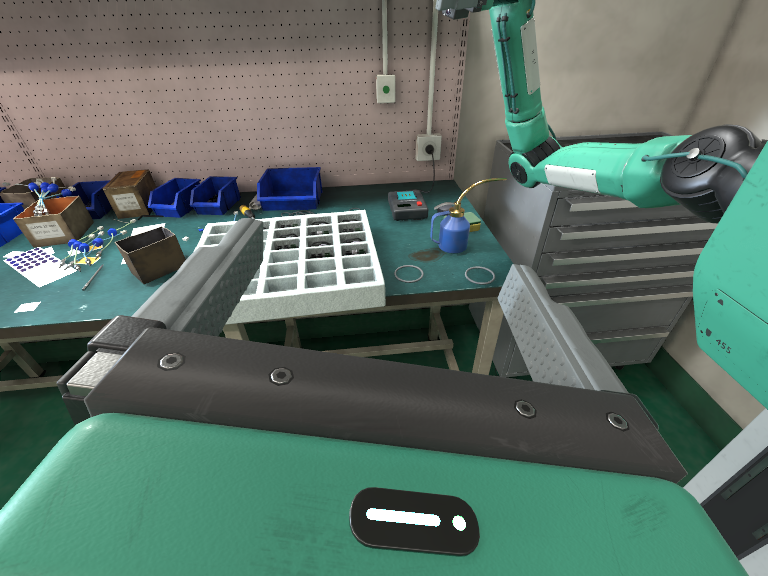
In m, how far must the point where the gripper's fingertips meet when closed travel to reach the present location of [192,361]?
0.11

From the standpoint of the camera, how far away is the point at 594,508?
2.33 inches

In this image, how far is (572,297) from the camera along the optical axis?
1275 millimetres

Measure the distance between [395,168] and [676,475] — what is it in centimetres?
135.3

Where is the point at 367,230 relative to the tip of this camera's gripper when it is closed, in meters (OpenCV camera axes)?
(-0.045, -0.140, 0.787)

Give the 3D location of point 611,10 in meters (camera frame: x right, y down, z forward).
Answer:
(0.741, -0.904, 1.176)

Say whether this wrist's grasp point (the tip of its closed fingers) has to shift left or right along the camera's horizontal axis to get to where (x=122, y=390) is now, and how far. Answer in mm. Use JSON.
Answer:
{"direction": "left", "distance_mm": 47}

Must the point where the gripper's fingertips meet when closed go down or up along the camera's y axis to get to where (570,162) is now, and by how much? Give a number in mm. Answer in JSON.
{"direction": "up", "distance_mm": 238}

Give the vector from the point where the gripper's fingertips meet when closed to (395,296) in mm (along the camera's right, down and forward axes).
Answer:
(25, 32, 672)

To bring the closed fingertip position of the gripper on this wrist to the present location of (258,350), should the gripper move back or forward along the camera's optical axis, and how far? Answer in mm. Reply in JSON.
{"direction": "back", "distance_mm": 89}

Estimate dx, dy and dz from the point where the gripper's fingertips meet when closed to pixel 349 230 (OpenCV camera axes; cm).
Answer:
(-9.5, -14.4, 81.5)

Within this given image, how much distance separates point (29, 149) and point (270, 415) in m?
1.65

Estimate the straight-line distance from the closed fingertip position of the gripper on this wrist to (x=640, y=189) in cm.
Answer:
60.7

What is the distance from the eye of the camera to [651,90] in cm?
134.1

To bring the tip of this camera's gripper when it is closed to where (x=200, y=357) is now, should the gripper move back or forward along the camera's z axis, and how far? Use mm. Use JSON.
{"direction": "back", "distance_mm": 93}

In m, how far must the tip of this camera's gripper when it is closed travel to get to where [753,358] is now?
0.53

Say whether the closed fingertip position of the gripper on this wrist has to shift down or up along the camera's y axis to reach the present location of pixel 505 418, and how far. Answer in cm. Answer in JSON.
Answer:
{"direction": "down", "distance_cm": 3.8}

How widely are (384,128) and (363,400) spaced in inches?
51.51

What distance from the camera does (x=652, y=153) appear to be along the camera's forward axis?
562 mm

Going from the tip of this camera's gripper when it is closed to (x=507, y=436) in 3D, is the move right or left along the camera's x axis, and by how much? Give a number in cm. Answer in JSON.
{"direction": "right", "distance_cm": 2.2}
